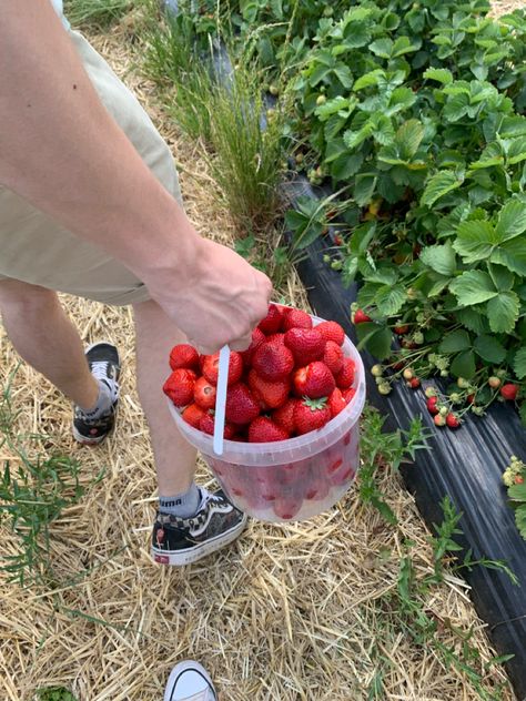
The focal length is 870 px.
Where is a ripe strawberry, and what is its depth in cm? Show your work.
Location: (269, 390)
Endpoints: (249, 381), (285, 399)
Span in pixels = sqrt((285 - 249)^2 + (399 - 381)^2) = 40 px
Physical span ≈ 4.7 cm
Distance from the camera = focal length * physical span / span in pixels = 870 * 4.7 / 40 = 102.2 cm
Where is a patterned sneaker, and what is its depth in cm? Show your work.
Location: (110, 377)
Endpoints: (90, 444), (109, 343)
Span in pixels = sqrt((109 - 90)^2 + (444 - 343)^2) = 103 px
Physical span ≈ 17.6 cm
Distance from the camera = focal length * physical span / span in pixels = 870 * 17.6 / 103 = 148.7 cm
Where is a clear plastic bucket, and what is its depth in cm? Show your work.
Location: (289, 463)
Endpoints: (222, 487), (357, 436)
Span in pixels = sqrt((357 - 222)^2 + (487 - 436)^2) = 144 px
Physical span ≈ 17.2 cm
Distance from the camera = focal length * physical span / span in pixels = 870 * 17.2 / 144 = 103.9 cm
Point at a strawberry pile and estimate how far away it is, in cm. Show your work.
Location: (267, 379)
Endpoints: (172, 399), (352, 362)
Span in pixels = sqrt((352 - 172)^2 + (399 - 362)^2) = 184 px
Physical span ≈ 21.0 cm
Distance from the camera = focal length * physical span / span in pixels = 870 * 21.0 / 184 = 99.3 cm
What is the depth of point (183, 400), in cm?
101.1
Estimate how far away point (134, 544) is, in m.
1.314
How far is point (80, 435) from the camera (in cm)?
141.1
